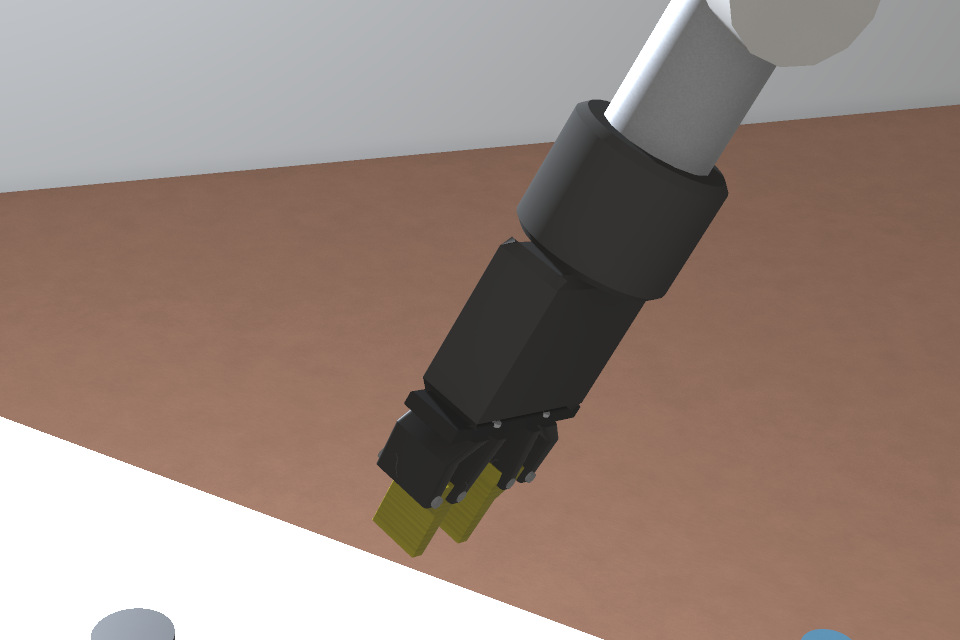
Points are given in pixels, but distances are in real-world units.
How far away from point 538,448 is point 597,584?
2.008 meters

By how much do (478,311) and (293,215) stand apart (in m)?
3.190

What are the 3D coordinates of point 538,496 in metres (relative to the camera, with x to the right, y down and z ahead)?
(0.097, 0.293, 2.802)

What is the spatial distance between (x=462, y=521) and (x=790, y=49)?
0.710 ft

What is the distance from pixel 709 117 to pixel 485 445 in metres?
0.138

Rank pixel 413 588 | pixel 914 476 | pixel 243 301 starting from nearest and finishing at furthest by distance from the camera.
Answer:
pixel 413 588
pixel 914 476
pixel 243 301

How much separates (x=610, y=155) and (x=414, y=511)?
0.493 ft

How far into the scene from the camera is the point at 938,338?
10.953 ft

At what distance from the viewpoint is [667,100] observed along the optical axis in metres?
0.540

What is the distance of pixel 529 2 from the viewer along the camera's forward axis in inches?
155.53

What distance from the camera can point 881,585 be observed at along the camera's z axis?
2625 mm

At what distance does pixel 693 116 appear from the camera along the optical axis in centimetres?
54.0

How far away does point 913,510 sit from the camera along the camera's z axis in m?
2.809

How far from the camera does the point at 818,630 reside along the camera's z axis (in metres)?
0.913

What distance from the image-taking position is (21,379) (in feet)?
10.050

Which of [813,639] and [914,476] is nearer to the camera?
[813,639]

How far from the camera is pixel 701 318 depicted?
3.372m

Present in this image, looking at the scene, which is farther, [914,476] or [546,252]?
[914,476]

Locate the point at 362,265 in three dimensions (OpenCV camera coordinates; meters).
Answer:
(-0.245, -0.114, 3.518)

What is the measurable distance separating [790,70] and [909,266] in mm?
841

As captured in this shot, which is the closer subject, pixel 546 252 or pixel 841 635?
pixel 546 252

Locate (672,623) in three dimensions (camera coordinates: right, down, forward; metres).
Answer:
(0.288, 0.454, 2.523)

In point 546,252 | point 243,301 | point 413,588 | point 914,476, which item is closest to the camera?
point 546,252
